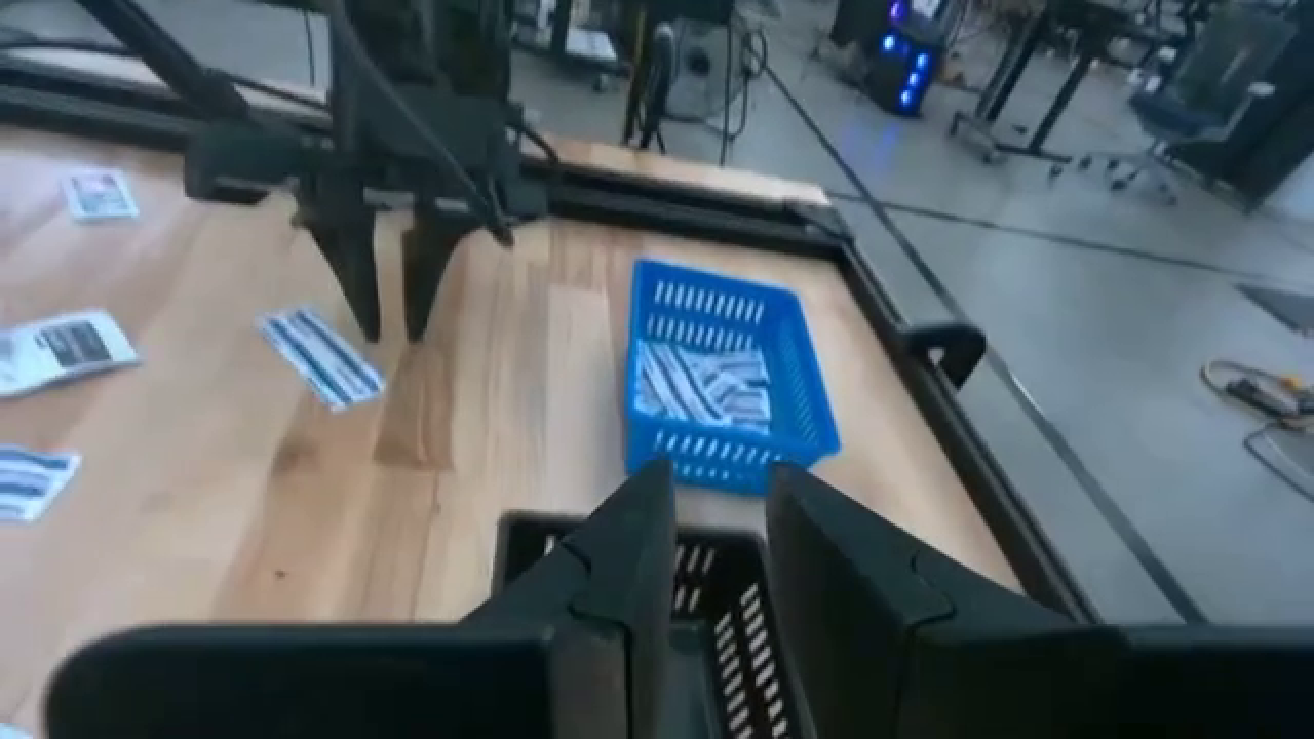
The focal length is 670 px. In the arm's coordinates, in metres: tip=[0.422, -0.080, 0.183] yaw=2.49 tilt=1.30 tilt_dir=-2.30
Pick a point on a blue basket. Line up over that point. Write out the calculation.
Blue basket: at (705, 310)
Spot straight below the gripper: below the image
Error right in the image: about 0.061 m
Error up in the image: about 0.314 m
Image right, in the arm's axes = (cos(yaw), sin(yaw)) = (cos(2.49), sin(2.49)) = (-0.795, 0.606)
Image up, in the arm's axes = (-sin(yaw), cos(yaw)) = (-0.606, -0.795)
Move = error right * image right + error up * image up = 0.061 * (-0.795, 0.606) + 0.314 * (-0.606, -0.795) = (-0.239, -0.213) m
New position = tip + move = (0.422, -0.080) + (-0.239, -0.213) = (0.183, -0.293) m
Distance to move = sqrt((-0.239)^2 + (-0.213)^2) = 0.320 m
Already lined up (within 0.02 m)? 0.320 >= 0.02, so no
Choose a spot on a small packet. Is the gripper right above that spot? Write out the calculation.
Small packet: at (66, 347)
Spot straight below the gripper: below the image
Error right in the image: about -0.273 m
Error up in the image: about 0.199 m
Image right, in the arm's axes = (cos(yaw), sin(yaw)) = (cos(2.49), sin(2.49)) = (-0.795, 0.606)
Image up, in the arm's axes = (-sin(yaw), cos(yaw)) = (-0.606, -0.795)
Move = error right * image right + error up * image up = -0.273 * (-0.795, 0.606) + 0.199 * (-0.606, -0.795) = (0.096, -0.324) m
New position = tip + move = (0.422, -0.080) + (0.096, -0.324) = (0.518, -0.404) m
Distance to move = sqrt(0.096^2 + (-0.324)^2) = 0.338 m
Lined up (within 0.02 m)? 0.338 >= 0.02, so no
